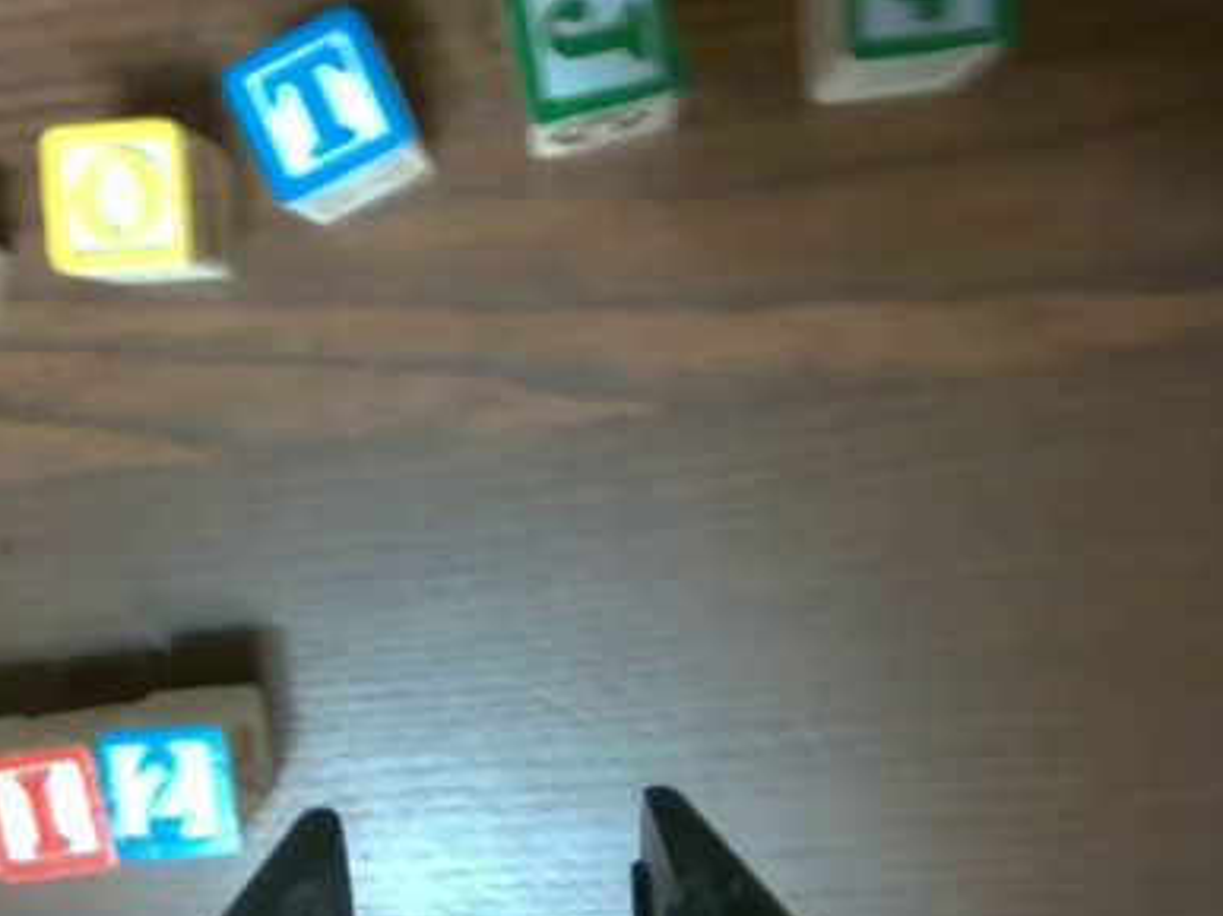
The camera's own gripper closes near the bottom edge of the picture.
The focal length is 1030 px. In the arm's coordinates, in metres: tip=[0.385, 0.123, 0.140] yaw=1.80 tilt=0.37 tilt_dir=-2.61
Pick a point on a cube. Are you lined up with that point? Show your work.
Cube: pixel (907, 7)
Spot straight below the gripper: (541, 609)
Gap right in the image ≈ 0.069 m
Gap up in the image ≈ 0.121 m
Image right, in the arm's axes = (cos(yaw), sin(yaw)) = (cos(1.80), sin(1.80)) = (-0.227, 0.974)
Image up, in the arm's axes = (-sin(yaw), cos(yaw)) = (-0.974, -0.227)
Move = gap right · image right + gap up · image up = 0.069 · (-0.227, 0.974) + 0.121 · (-0.974, -0.227) = (-0.134, 0.040) m
New position = tip + move = (0.385, 0.123) + (-0.134, 0.040) = (0.251, 0.163) m
Length of the move = √((-0.134)² + 0.040²) = 0.140 m
Lined up (within 0.02 m)? 0.140 ≥ 0.02, so no
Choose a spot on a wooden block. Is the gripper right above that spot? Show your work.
Wooden block: pixel (134, 179)
Spot straight below the gripper: (541, 609)
Gap right in the image ≈ -0.083 m
Gap up in the image ≈ 0.094 m
Image right, in the arm's axes = (cos(yaw), sin(yaw)) = (cos(1.80), sin(1.80)) = (-0.227, 0.974)
Image up, in the arm's axes = (-sin(yaw), cos(yaw)) = (-0.974, -0.227)
Move = gap right · image right + gap up · image up = -0.083 · (-0.227, 0.974) + 0.094 · (-0.974, -0.227) = (-0.073, -0.102) m
New position = tip + move = (0.385, 0.123) + (-0.073, -0.102) = (0.312, 0.021) m
Length of the move = √((-0.073)² + (-0.102)²) = 0.125 m
Lined up (within 0.02 m)? 0.125 ≥ 0.02, so no
